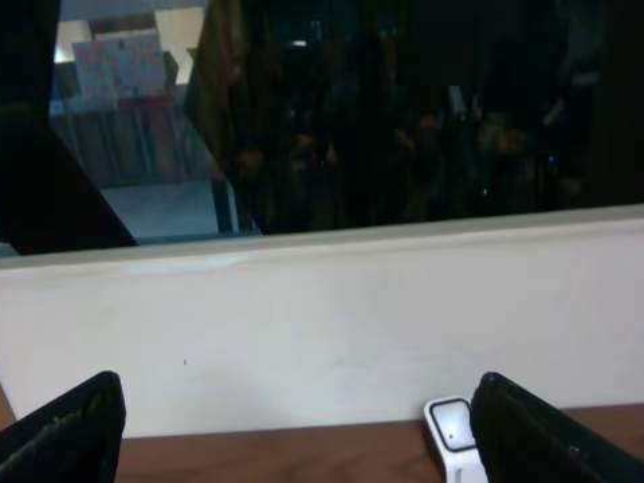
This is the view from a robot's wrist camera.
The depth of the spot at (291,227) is 0.72 m.
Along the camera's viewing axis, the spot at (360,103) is 0.65 m out.
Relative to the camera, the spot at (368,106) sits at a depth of 0.65 m.
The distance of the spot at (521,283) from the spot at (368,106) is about 0.38 m.
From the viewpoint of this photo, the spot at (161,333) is 0.73 m away.
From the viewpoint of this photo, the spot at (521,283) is 0.73 m away.
